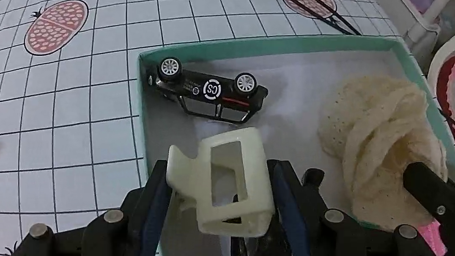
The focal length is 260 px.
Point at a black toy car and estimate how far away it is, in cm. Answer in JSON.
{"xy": [213, 97], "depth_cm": 14.4}
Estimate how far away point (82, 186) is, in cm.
13.7
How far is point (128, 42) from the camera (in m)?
0.194
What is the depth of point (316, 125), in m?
0.173
